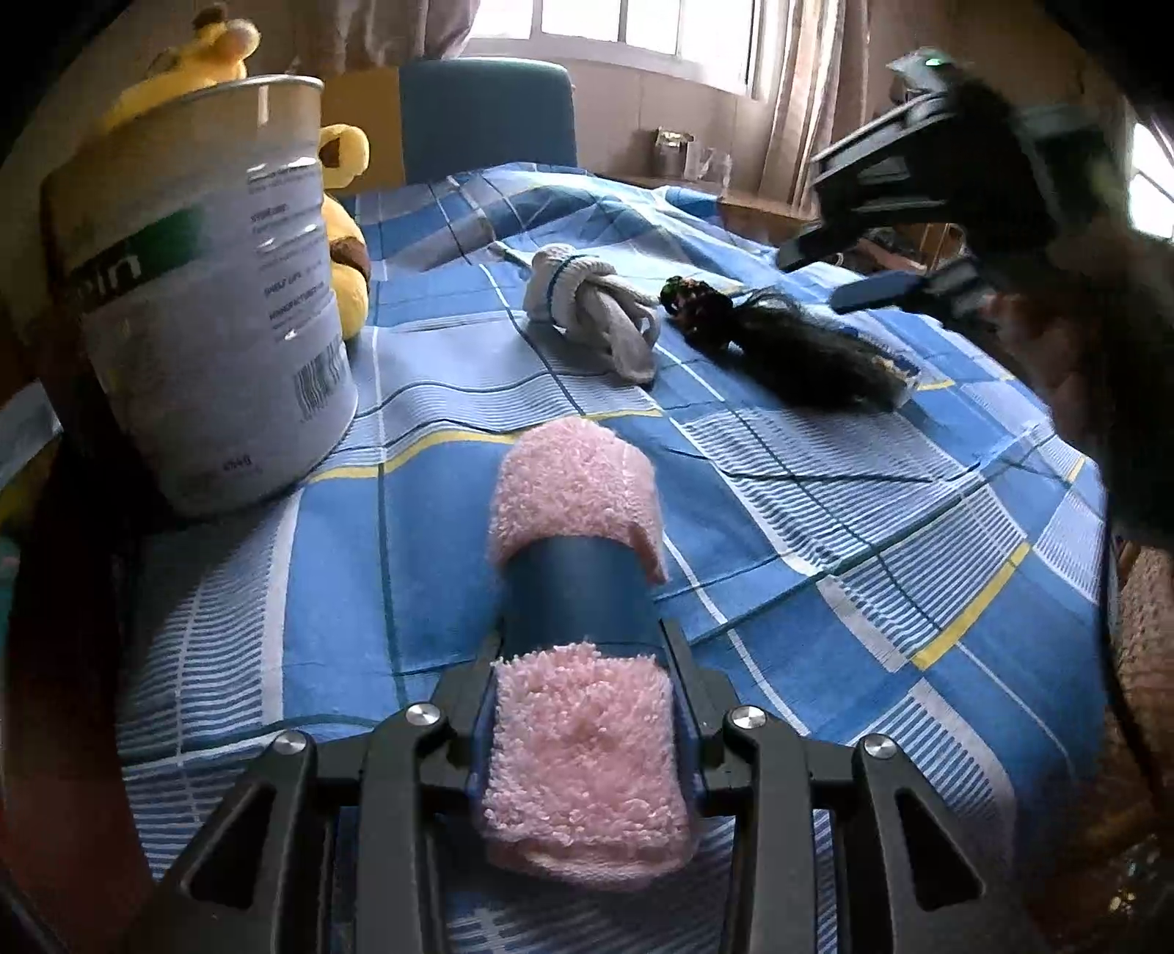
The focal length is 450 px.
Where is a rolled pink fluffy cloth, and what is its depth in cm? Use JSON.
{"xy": [580, 492], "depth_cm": 11.0}
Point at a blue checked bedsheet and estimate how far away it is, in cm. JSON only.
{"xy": [844, 529], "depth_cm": 16.3}
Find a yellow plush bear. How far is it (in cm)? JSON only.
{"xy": [345, 221], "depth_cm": 22.9}
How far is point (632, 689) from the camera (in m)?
0.075
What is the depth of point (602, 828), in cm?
5.7
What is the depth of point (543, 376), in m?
0.229
